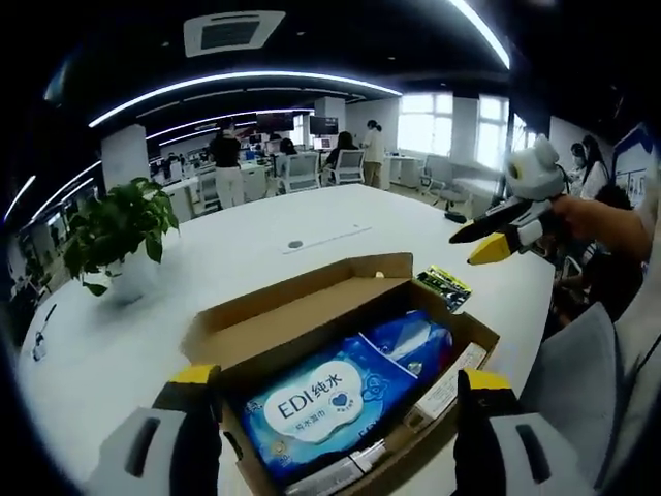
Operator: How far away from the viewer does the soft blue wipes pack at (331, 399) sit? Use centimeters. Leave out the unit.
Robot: 19.1
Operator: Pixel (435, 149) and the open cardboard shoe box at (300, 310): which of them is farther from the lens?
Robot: pixel (435, 149)
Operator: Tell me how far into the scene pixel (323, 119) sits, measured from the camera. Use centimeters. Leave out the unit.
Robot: 301.1
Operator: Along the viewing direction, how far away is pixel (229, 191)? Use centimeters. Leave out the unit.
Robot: 240.2
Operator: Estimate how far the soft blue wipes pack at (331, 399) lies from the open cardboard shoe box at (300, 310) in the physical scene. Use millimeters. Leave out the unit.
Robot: 143
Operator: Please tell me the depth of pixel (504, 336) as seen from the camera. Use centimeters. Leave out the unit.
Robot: 29.9
